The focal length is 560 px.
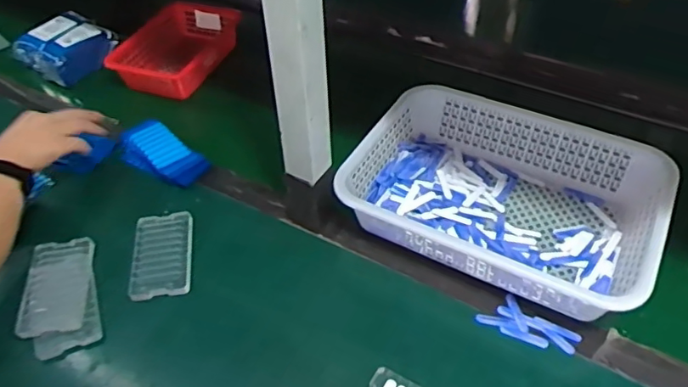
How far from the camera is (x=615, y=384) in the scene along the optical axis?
564mm

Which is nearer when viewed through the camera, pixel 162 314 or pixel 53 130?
pixel 162 314

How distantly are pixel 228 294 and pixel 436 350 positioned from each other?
0.252 m

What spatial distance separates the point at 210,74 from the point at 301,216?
43.1 centimetres

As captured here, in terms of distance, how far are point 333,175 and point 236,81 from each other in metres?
0.448

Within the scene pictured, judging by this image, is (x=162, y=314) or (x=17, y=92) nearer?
(x=162, y=314)

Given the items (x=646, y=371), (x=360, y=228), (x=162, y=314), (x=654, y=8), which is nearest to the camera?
(x=646, y=371)

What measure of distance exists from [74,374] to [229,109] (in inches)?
22.71

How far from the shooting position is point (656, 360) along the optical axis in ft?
1.903

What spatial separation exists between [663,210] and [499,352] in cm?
24.5

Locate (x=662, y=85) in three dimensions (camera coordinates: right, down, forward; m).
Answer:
(1.249, -0.425, 2.192)

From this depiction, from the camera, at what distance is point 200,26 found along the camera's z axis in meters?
1.041

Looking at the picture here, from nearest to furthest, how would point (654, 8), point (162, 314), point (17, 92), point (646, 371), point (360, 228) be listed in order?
point (646, 371)
point (162, 314)
point (360, 228)
point (17, 92)
point (654, 8)

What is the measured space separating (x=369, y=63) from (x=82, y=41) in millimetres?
490

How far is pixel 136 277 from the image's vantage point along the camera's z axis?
0.661 meters

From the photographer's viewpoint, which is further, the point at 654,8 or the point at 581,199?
the point at 654,8

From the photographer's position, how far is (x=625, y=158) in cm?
71.7

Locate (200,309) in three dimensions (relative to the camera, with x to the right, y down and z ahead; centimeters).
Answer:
(-16.8, 13.5, 65.2)

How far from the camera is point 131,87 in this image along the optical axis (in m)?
0.932

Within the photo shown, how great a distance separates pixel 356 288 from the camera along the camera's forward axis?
0.676 meters

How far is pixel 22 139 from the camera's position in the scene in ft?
2.322

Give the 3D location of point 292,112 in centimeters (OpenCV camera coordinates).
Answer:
(-5.3, -8.4, 58.1)

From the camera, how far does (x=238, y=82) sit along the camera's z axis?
103.6 centimetres
